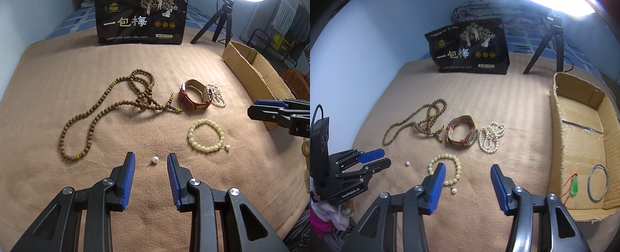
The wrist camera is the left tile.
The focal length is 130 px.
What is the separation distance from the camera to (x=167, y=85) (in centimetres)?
24.2

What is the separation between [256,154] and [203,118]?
0.132m

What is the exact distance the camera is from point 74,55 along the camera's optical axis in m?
0.258

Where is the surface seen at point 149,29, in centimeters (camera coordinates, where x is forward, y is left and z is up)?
(28.6, 1.1, 25.0)

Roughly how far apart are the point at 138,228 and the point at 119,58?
311 mm

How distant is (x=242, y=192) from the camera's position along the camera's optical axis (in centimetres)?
16.2

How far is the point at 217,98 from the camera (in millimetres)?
245

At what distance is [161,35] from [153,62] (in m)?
0.109

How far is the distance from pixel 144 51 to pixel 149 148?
239mm

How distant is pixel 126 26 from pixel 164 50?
0.391 feet

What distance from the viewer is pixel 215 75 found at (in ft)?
0.926

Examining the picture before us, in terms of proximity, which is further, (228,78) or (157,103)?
(228,78)

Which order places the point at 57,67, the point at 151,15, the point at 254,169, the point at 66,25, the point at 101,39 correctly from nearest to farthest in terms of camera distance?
the point at 254,169
the point at 57,67
the point at 151,15
the point at 101,39
the point at 66,25

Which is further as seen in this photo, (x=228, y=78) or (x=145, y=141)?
(x=228, y=78)

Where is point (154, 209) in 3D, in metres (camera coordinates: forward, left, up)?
(0.145, 0.000, -0.104)

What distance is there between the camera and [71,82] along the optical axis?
216mm

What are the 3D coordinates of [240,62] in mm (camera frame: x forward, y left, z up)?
(257, -216, 156)

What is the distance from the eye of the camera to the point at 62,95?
0.198 metres

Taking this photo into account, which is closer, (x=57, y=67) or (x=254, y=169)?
(x=254, y=169)

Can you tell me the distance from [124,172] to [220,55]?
43.1 centimetres

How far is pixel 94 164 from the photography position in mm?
158

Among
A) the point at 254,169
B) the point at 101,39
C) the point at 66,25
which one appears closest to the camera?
the point at 254,169

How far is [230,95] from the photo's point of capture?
258mm
